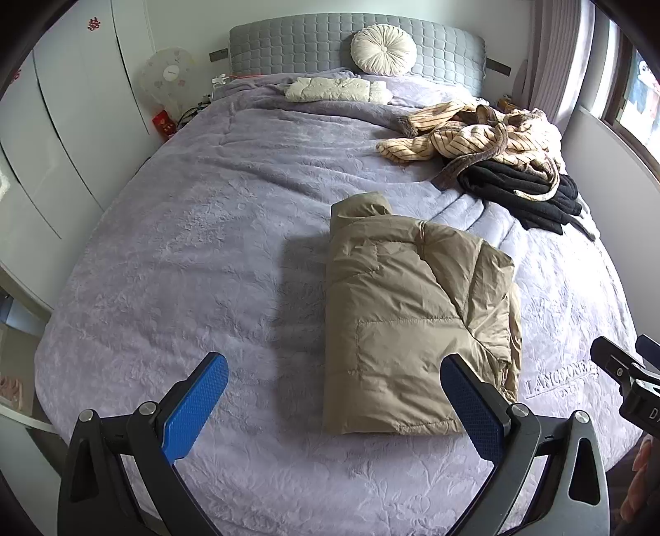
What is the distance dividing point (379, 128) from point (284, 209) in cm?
54.5

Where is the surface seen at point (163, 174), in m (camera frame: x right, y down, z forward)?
(-0.609, -0.385, 0.714)

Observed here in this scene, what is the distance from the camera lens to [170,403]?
7.0cm

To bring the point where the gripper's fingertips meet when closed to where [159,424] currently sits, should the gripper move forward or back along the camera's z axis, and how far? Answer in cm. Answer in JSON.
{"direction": "back", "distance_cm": 7.2}

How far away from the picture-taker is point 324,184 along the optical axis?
24.00 inches

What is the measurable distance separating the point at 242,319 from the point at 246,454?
0.754 feet

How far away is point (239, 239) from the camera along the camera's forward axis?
52.4 cm

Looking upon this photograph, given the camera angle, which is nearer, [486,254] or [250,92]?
[486,254]

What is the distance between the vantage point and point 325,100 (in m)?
0.86

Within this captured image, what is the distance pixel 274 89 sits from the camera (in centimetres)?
99.8

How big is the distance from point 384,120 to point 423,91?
1.786 ft

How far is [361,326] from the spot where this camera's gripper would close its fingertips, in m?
0.18

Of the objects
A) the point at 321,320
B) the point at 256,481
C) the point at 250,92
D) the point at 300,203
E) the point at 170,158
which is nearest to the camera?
the point at 256,481

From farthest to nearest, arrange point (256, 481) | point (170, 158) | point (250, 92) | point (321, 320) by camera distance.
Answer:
point (250, 92) → point (170, 158) → point (321, 320) → point (256, 481)

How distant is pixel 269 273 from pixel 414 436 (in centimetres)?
37.3

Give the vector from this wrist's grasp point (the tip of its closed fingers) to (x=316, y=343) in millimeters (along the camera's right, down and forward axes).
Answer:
(-23, 64, 263)

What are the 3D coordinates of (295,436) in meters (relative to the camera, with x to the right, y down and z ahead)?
(-0.050, 0.219, 0.306)

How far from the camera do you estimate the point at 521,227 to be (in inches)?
20.17

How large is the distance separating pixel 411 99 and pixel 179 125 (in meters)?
1.77

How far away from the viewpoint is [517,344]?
0.30 m

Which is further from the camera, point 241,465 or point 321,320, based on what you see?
point 321,320

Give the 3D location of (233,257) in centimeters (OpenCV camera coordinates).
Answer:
(-20.2, -4.9, 49.7)

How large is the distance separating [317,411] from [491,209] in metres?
0.59

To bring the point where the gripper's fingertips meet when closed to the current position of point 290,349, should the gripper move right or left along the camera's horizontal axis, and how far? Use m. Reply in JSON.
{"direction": "left", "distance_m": 0.065}

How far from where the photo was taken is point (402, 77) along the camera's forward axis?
1063 millimetres

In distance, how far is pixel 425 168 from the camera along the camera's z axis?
643 millimetres

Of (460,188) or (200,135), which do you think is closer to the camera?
(460,188)
